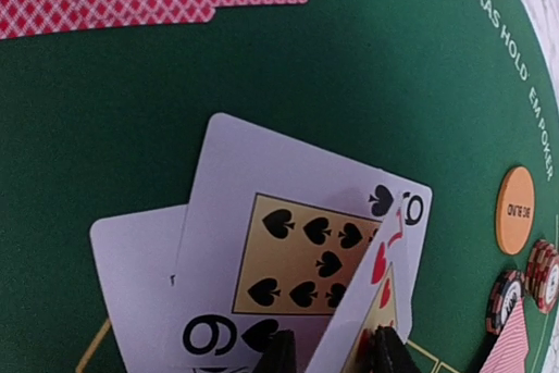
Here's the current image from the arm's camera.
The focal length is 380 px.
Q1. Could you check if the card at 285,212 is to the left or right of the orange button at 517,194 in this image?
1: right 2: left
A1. 2

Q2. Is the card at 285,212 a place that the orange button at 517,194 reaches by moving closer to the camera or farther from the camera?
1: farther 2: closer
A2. 2

